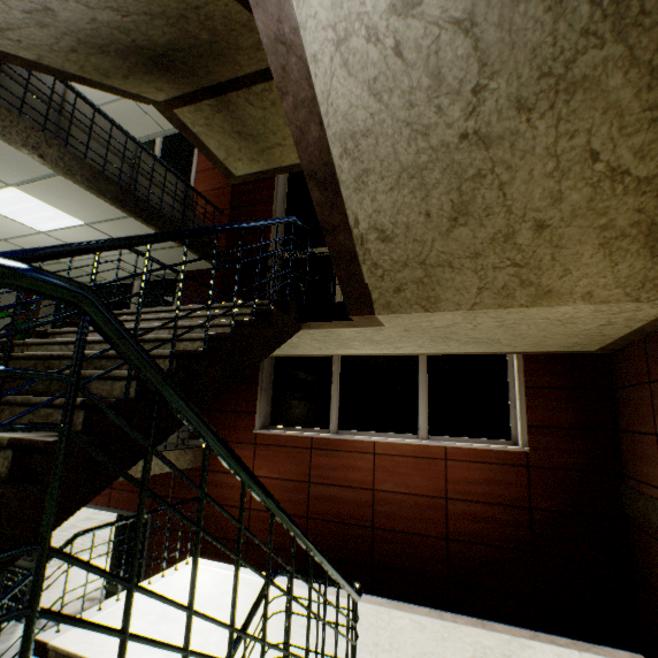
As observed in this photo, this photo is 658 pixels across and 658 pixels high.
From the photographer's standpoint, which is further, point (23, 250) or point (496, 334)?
point (496, 334)

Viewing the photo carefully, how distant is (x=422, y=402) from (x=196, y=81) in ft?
17.6

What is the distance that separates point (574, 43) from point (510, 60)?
0.28 metres

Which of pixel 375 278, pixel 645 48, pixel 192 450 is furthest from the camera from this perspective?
pixel 192 450

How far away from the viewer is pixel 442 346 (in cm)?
470

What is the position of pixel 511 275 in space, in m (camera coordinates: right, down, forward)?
(1.36, -0.39, 2.74)

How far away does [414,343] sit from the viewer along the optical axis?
14.9 feet

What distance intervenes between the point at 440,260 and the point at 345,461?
3719 mm

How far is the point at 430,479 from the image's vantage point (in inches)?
197

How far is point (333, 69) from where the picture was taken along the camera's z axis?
2.09 m

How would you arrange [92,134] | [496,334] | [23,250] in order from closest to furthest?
[23,250] → [496,334] → [92,134]

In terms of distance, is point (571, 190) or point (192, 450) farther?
point (192, 450)

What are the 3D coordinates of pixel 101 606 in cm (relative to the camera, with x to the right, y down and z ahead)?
(-275, 337, 441)

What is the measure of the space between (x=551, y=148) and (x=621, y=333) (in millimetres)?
2400

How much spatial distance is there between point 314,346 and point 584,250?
3365 mm

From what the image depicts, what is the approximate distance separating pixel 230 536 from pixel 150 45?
6568 mm

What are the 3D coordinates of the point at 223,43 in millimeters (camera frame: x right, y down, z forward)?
(-1136, -3087, 4056)

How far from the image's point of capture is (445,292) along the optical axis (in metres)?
2.98

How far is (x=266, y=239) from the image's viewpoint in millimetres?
6879

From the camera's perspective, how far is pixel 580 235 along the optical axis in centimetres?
241

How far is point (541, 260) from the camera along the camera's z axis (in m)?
2.60

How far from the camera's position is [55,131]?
4514 millimetres
